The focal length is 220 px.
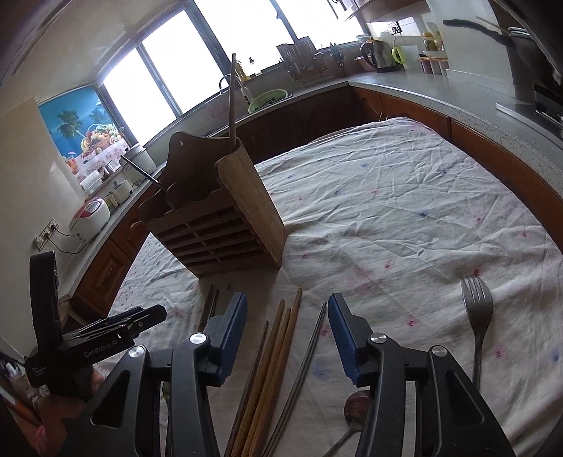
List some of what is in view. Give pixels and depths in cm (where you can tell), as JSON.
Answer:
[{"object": "grey counter", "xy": [457, 102]}, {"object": "table", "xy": [405, 197], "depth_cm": 24.3}, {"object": "spoon", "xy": [355, 404], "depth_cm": 11.0}, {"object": "kettle", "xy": [375, 56]}, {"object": "slatted wooden utensil holder", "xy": [218, 214], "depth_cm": 20.9}, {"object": "green colander", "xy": [267, 98], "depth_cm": 136.5}]

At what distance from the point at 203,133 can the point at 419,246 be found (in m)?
2.019

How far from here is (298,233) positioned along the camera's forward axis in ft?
0.921

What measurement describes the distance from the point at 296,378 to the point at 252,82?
6.206 feet

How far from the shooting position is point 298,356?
16.9cm

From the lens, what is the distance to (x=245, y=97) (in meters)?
1.396

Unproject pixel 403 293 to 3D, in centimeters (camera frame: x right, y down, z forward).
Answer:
(10.3, 4.6, 16.7)

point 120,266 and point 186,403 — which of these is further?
point 120,266

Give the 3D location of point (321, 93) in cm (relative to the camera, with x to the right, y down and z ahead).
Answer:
(20.7, -85.8, 103.1)

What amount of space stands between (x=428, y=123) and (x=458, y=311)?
0.529 m

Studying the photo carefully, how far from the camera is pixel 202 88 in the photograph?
5.163 ft

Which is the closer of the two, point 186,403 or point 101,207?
point 186,403

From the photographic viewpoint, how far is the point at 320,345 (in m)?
0.169

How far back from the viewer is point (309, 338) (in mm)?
177

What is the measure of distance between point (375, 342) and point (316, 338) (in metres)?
0.111

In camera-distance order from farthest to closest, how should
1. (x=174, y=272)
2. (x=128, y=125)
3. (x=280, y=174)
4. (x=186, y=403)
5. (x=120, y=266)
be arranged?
(x=128, y=125) → (x=120, y=266) → (x=280, y=174) → (x=174, y=272) → (x=186, y=403)

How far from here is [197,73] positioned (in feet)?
4.803

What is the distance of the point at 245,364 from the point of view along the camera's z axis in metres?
0.181
